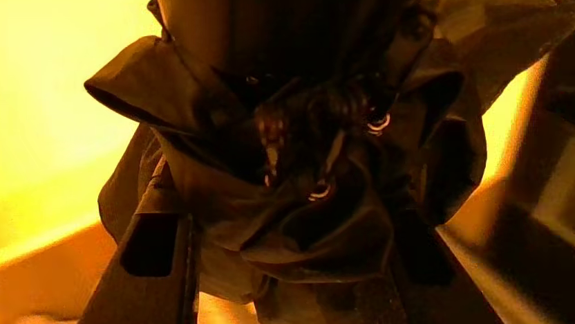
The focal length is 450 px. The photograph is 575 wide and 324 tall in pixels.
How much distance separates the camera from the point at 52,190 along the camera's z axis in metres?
0.356

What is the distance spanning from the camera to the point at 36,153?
1.090 ft

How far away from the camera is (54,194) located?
35.9 centimetres

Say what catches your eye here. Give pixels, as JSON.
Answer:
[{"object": "dark folded umbrella", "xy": [325, 232]}]

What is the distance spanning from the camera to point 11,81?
292 millimetres

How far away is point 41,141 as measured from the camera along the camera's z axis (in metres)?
0.330

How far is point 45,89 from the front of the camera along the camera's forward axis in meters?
0.310

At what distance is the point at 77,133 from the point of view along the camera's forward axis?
344 mm

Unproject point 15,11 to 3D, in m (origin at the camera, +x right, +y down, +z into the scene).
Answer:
(-0.177, -0.098, 0.269)

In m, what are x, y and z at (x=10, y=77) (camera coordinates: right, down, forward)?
(-0.195, -0.060, 0.290)

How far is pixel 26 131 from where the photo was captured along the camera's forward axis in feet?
1.043
